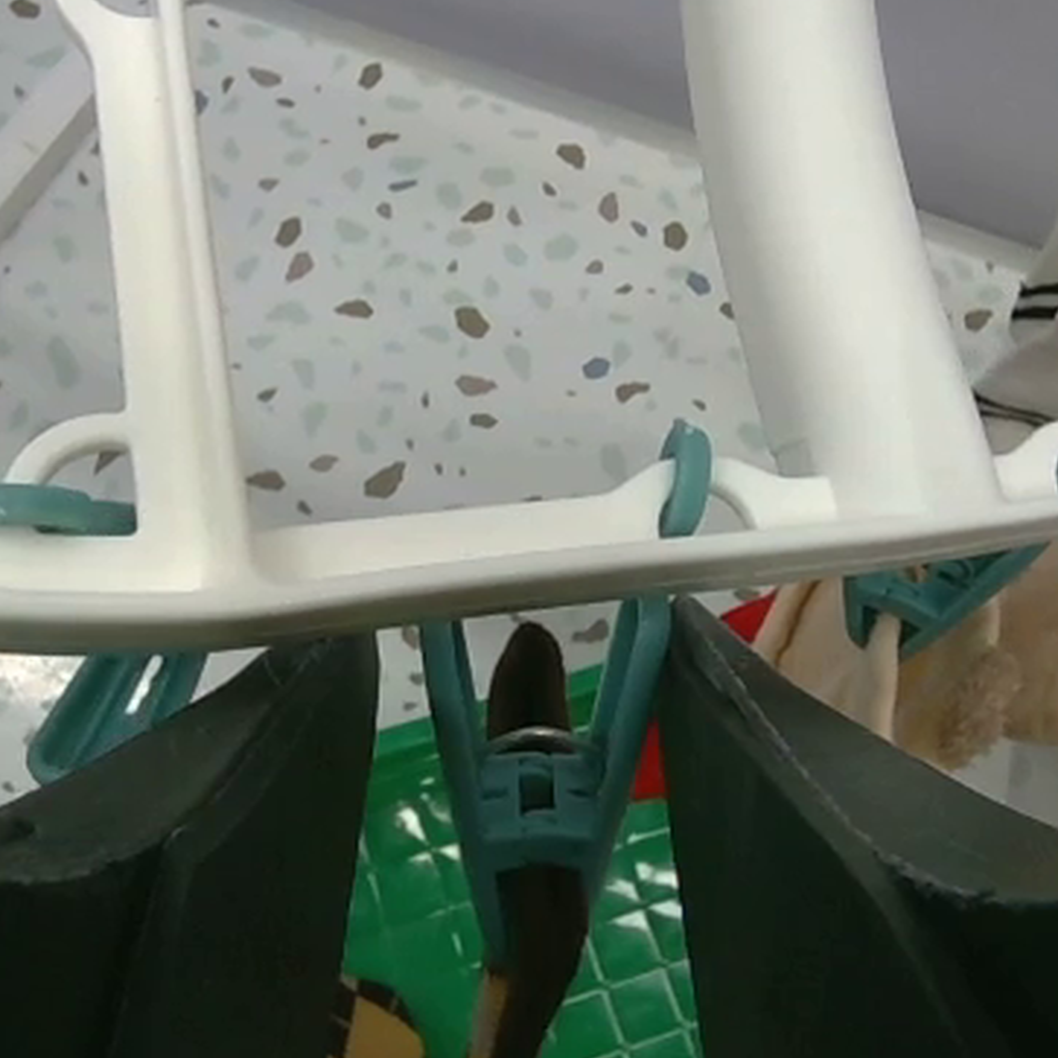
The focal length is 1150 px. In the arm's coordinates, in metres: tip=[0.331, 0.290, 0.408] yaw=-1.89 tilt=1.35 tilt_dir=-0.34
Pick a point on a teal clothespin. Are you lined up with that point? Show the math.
Teal clothespin: pixel (531, 808)
Where the gripper would land if lowered vertically: (507, 621)
Offset right in the image ≈ 0.003 m
Offset up in the image ≈ -0.023 m
Image right, in the arm's axes = (cos(yaw), sin(yaw)) = (cos(-1.89), sin(-1.89)) = (-0.314, -0.949)
Image up, in the arm's axes = (-sin(yaw), cos(yaw)) = (0.949, -0.314)
Move = offset right * image right + offset up * image up = 0.003 * (-0.314, -0.949) + (-0.023) * (0.949, -0.314) = (-0.023, 0.004) m
New position = tip + move = (0.331, 0.290) + (-0.023, 0.004) = (0.308, 0.294) m
Distance to move = sqrt((-0.023)^2 + 0.004^2) = 0.023 m
Lined up (within 0.02 m)? 0.023 >= 0.02, so no
